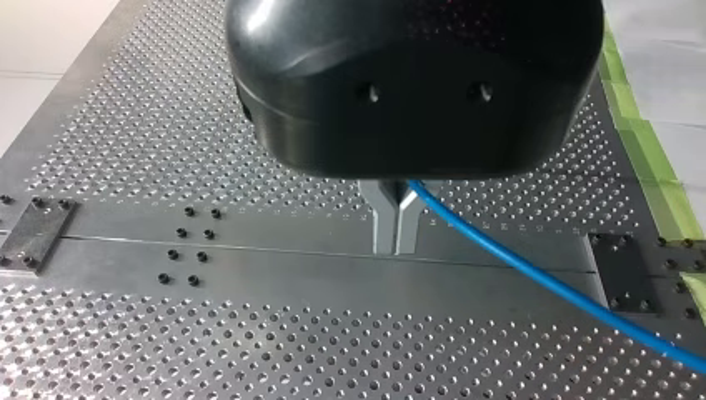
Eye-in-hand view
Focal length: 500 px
> What is the depth value of the surface at (15, 329)? Tell me briefly.
The camera is separated from the surface at (15, 329) by 18.8 inches.
> What is the depth value of the surface at (52, 109)? Tell me briefly.
The camera is separated from the surface at (52, 109) by 27.2 inches.
> What is the depth value of the surface at (40, 282)? Tell me briefly.
The camera is separated from the surface at (40, 282) by 20.1 inches.
> What is the depth value of the surface at (688, 337)? Tell me briefly.
The camera is separated from the surface at (688, 337) by 19.2 inches.
> What is the depth value of the surface at (588, 217)? Tell me briefly.
The camera is separated from the surface at (588, 217) by 23.0 inches.
